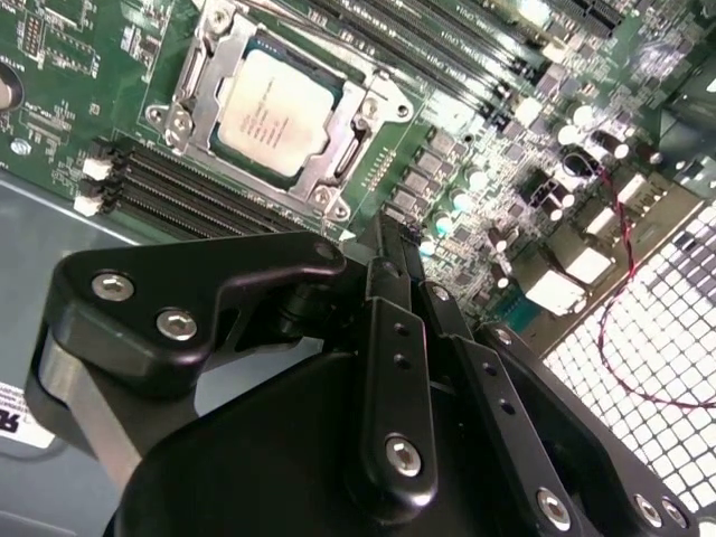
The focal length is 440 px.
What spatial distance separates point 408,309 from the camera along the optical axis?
108mm

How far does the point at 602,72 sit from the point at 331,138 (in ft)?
0.38

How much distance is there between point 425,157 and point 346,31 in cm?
6.0

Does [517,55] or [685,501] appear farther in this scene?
[517,55]

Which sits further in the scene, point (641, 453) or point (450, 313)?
point (641, 453)

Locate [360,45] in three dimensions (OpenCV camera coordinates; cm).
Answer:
(0.2, -8.9, 17.8)

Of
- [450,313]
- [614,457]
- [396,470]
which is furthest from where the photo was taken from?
[450,313]

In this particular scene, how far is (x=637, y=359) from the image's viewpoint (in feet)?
0.56

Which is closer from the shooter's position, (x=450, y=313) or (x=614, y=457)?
(x=614, y=457)

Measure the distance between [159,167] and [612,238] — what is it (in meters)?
0.21

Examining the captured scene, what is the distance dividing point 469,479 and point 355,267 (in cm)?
6.2

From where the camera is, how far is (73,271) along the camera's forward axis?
0.07 meters

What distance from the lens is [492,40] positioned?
0.17m

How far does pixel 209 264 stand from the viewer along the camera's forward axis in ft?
0.28

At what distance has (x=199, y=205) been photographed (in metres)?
0.22

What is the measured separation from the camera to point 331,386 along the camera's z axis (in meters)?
0.08

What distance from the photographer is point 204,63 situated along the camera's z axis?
179mm

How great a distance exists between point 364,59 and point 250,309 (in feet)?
0.43

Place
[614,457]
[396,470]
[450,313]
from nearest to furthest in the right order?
[396,470] → [614,457] → [450,313]

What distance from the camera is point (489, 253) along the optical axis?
8.93 inches

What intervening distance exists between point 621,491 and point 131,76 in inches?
8.61

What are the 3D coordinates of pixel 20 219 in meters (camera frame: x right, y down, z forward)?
(-0.152, -0.021, 0.198)

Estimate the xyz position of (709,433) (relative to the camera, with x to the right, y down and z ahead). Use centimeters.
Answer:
(11.0, 5.2, 13.7)
